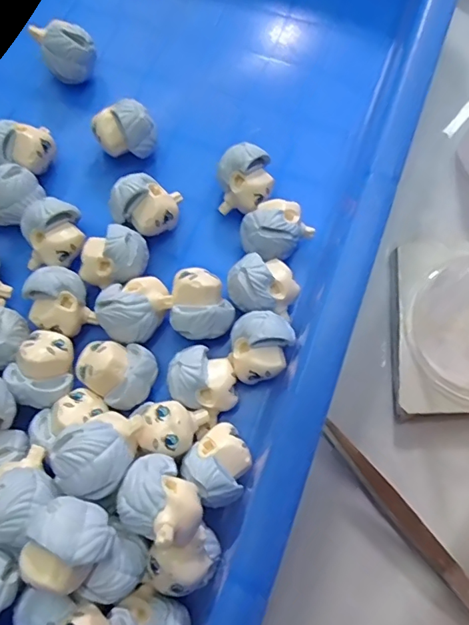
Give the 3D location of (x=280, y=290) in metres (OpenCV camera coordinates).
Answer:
(0.018, -0.008, 0.188)

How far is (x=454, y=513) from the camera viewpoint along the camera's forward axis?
0.182 meters

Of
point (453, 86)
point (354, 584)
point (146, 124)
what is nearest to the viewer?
point (354, 584)

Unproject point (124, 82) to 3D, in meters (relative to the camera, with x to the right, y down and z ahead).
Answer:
(-0.053, -0.111, 0.236)

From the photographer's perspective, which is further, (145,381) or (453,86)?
(453,86)

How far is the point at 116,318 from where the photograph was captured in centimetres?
18.1

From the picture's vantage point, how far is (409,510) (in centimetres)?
17.5

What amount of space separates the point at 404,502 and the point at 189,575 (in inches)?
3.15

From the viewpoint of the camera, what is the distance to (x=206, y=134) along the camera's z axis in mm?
227

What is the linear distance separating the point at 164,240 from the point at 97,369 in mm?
68

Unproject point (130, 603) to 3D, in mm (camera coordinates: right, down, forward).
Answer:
(-33, 93, 156)

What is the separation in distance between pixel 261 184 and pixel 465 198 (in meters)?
0.094

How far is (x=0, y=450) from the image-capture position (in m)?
0.167

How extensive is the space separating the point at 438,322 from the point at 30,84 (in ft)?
0.720

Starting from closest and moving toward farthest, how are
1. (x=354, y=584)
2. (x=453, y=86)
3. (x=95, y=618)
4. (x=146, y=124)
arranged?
(x=95, y=618) → (x=354, y=584) → (x=146, y=124) → (x=453, y=86)

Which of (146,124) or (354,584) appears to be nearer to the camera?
(354,584)

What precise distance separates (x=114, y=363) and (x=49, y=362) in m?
0.024

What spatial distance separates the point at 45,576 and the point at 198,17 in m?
0.253

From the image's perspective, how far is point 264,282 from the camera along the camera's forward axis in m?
0.183

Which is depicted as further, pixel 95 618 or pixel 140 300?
pixel 140 300

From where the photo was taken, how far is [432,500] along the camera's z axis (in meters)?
0.183

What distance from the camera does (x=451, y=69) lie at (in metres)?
0.238

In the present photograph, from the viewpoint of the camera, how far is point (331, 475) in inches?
7.34
